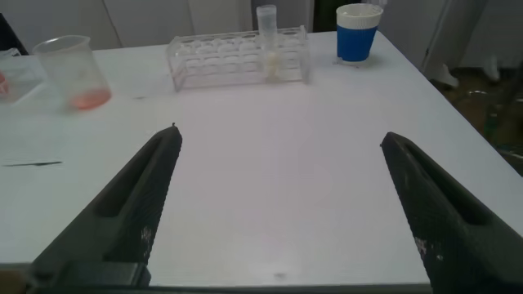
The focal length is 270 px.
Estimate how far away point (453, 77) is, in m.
1.60
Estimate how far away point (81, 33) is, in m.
1.29
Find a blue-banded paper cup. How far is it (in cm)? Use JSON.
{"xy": [358, 16], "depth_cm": 43.7}
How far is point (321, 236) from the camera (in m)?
0.25
